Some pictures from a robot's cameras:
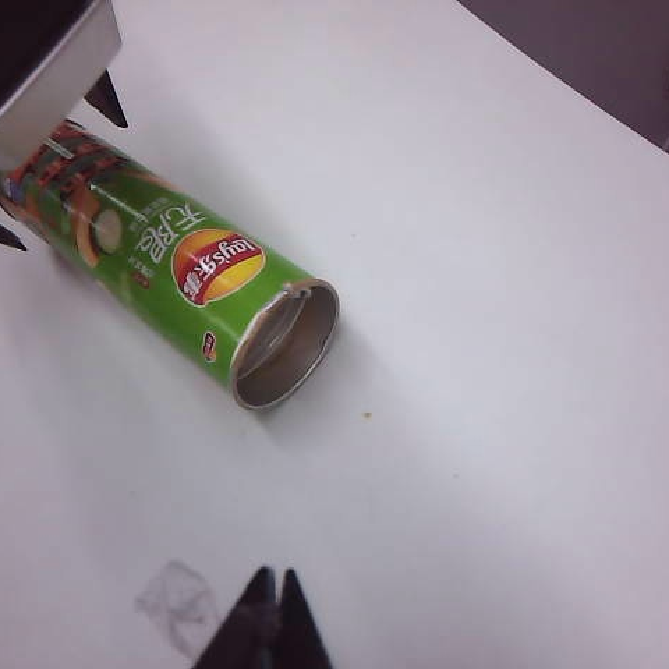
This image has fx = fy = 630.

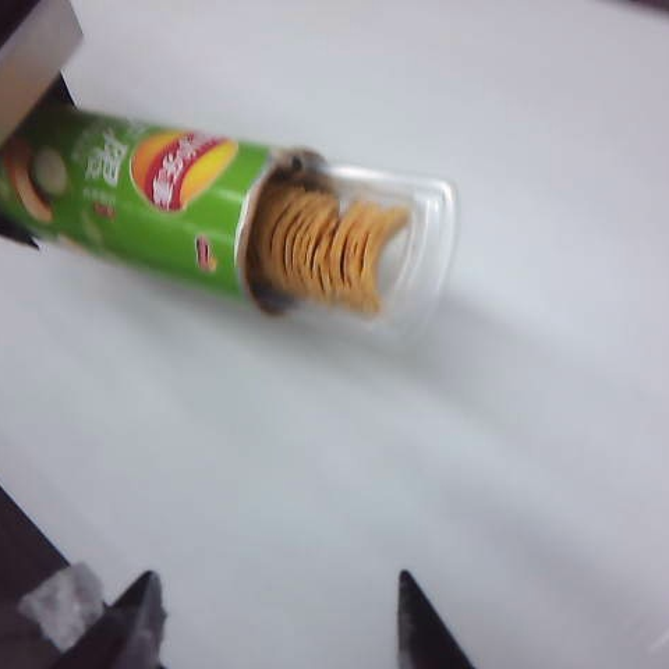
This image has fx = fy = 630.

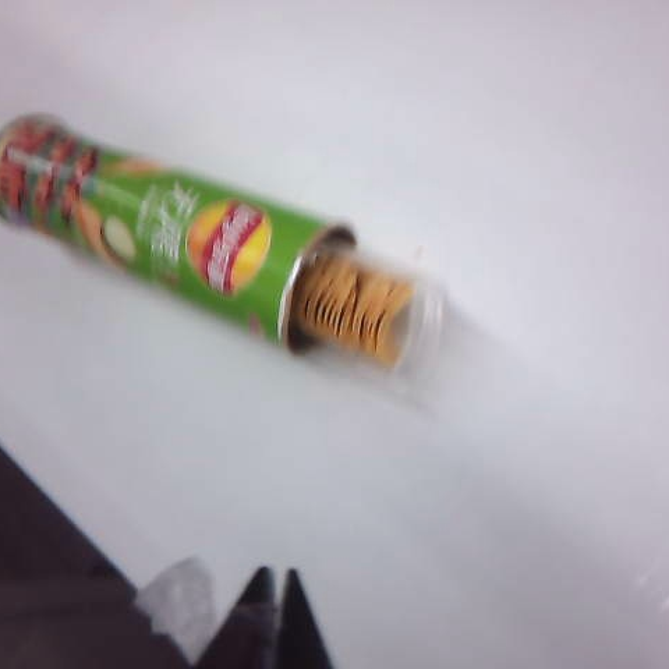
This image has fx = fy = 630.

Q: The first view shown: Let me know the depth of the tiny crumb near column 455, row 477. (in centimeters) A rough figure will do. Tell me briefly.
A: Depth: 30 centimetres.
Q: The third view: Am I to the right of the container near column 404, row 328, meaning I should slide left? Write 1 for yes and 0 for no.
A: 0
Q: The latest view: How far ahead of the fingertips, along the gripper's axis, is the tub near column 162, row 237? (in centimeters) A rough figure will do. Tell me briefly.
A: Approx. 23 centimetres.
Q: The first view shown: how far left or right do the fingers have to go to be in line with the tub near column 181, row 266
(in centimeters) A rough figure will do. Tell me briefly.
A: It's 7 centimetres left.
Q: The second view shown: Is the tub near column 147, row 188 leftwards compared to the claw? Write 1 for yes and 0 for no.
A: 1
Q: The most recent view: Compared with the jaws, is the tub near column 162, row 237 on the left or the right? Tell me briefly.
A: Easy: left.
